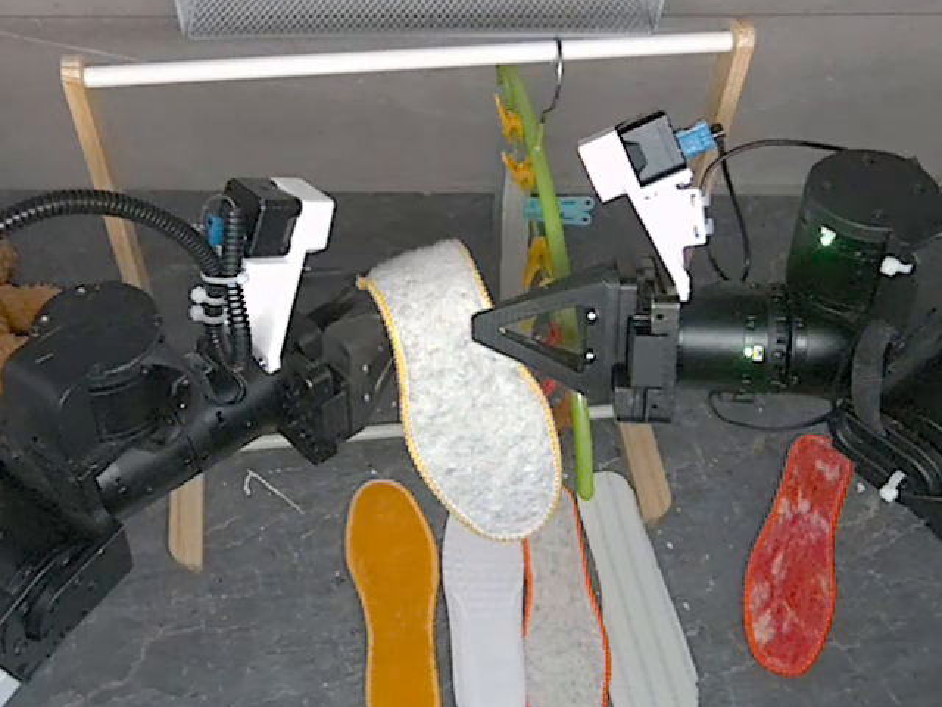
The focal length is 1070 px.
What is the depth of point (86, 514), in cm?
48.3
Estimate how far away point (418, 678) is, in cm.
87.5
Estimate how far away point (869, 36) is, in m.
1.110
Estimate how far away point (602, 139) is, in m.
0.526
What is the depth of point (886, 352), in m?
0.479
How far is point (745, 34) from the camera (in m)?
0.683
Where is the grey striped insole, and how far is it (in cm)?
(655, 695), 87.0 cm
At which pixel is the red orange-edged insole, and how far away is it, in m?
(792, 585), 0.925 m
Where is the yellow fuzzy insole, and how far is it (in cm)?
(393, 545), 94.6 cm
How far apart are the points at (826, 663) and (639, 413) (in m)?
0.509
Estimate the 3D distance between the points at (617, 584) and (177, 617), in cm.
38.1
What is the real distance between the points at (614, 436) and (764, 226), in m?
0.350
